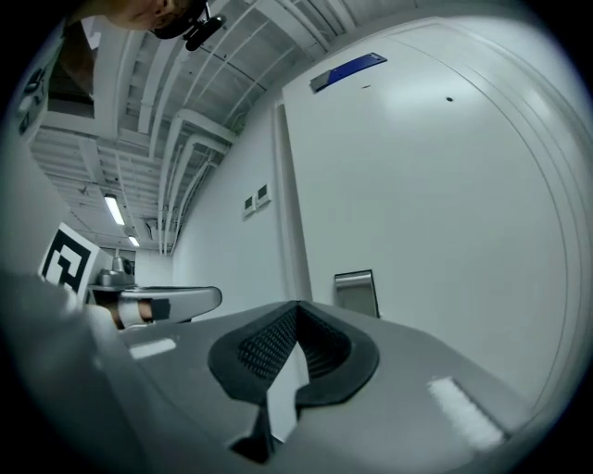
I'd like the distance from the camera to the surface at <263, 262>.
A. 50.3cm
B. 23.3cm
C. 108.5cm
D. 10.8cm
A. 50.3cm
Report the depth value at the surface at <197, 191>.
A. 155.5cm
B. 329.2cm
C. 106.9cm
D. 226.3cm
A. 155.5cm
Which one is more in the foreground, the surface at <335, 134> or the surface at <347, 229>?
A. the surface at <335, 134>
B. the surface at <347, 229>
B. the surface at <347, 229>
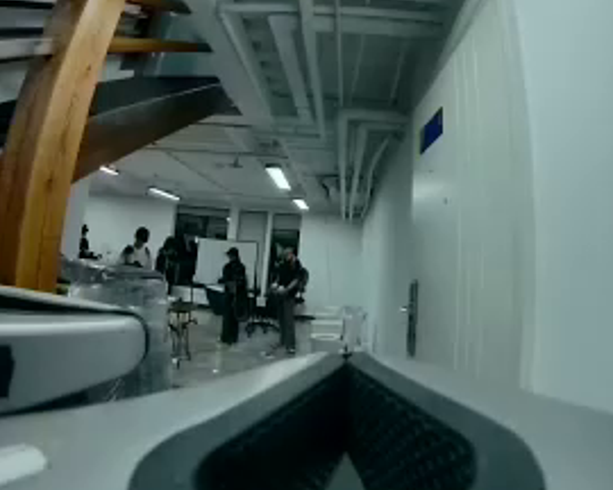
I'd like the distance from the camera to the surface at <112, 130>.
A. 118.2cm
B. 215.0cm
A. 118.2cm
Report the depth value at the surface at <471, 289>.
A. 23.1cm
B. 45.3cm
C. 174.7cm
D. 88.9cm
D. 88.9cm
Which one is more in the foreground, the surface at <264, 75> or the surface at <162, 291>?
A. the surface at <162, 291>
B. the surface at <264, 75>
A. the surface at <162, 291>
